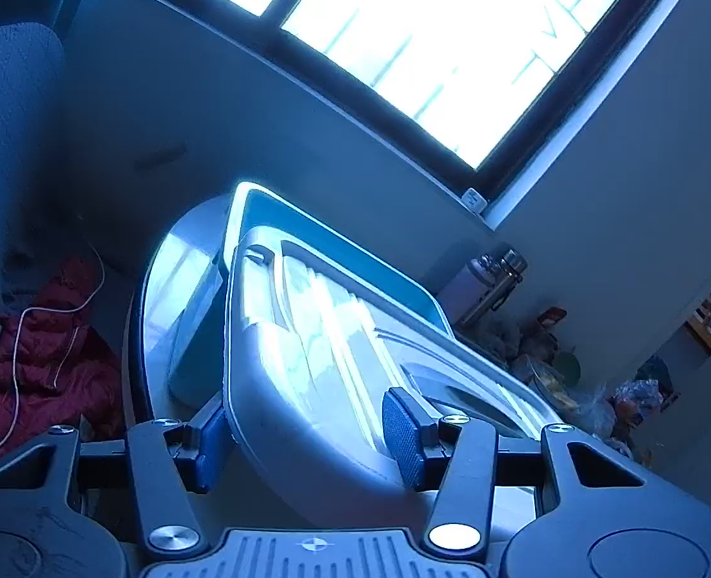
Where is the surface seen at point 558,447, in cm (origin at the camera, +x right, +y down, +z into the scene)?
(4.1, 3.2, 8.4)

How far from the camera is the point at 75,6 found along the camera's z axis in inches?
27.88

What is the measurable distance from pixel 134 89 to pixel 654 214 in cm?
135.7

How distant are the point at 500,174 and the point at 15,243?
3.767ft

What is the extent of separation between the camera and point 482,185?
1.192 m

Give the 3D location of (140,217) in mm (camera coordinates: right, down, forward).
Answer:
(-504, -167, 1009)

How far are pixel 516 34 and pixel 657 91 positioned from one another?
1.349ft

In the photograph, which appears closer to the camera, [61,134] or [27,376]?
[27,376]

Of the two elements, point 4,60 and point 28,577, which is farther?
point 4,60

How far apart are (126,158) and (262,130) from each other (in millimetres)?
321

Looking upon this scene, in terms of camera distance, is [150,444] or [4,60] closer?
[150,444]

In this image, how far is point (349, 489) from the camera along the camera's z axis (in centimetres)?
10.9

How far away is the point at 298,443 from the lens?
0.365 feet

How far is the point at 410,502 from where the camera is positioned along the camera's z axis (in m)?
0.110

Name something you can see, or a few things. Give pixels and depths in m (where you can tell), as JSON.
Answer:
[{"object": "round table", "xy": [169, 277], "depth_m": 0.608}, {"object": "pale grey box lid", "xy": [310, 341]}, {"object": "teal storage box", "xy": [272, 212]}]

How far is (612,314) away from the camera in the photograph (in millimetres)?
1226

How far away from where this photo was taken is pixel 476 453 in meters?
0.088

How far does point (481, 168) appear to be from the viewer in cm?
118.1
